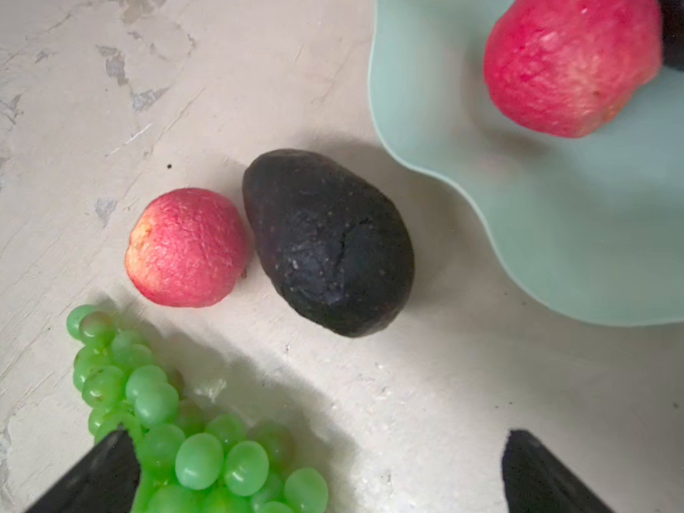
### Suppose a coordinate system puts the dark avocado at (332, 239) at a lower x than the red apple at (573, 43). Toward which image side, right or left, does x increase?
Right

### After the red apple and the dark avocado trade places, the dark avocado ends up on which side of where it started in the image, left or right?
Right

